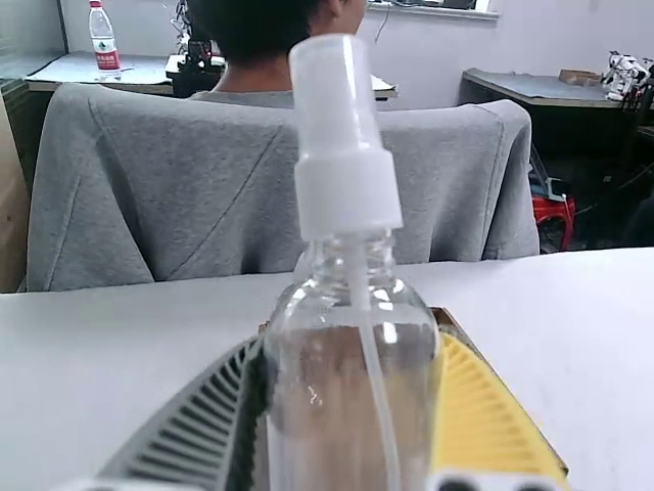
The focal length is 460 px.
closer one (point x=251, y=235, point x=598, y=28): point x=251, y=235
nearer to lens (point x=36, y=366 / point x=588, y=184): point x=36, y=366
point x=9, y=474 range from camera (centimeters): 28
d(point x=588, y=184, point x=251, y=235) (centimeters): 191
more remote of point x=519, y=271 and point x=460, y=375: point x=519, y=271
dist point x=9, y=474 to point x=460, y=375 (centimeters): 31
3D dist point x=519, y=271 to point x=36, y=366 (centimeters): 45
